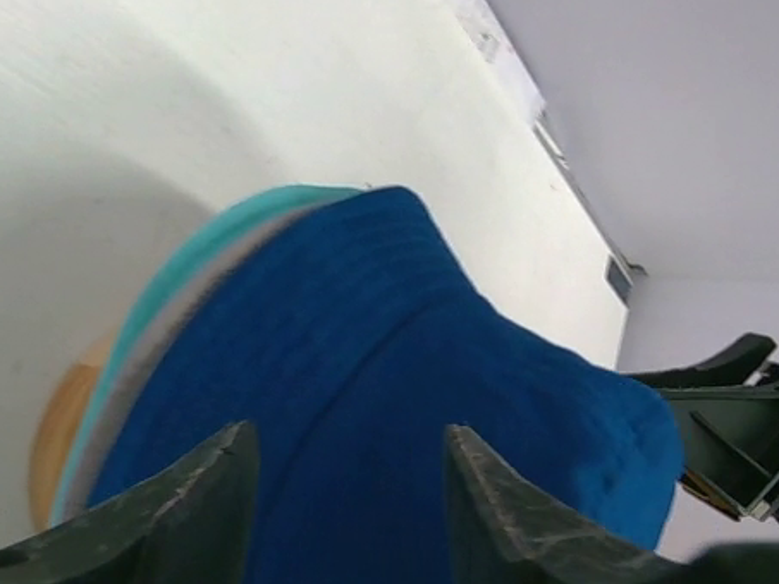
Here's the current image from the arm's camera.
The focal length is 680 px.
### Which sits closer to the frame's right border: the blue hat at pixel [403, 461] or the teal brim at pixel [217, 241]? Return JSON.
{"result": "the blue hat"}

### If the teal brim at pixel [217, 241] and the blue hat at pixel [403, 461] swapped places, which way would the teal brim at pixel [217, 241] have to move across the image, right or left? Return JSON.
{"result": "right"}

